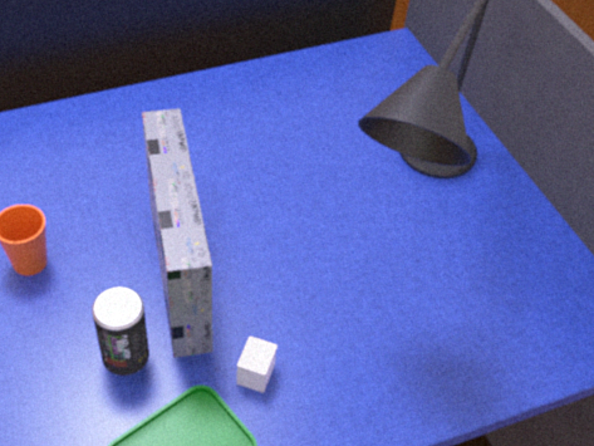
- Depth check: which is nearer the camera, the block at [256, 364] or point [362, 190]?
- The block at [256, 364] sits closer.
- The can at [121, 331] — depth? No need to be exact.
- Depth: 99 centimeters.
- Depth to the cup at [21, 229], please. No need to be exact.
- About 117 centimeters from the camera.
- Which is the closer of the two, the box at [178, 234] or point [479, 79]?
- That would be the box at [178, 234].
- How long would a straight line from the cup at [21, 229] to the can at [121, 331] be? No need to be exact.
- approx 29 centimeters
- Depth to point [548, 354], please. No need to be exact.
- I'd estimate 116 centimeters.
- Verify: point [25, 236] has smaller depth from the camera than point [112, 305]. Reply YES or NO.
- NO.
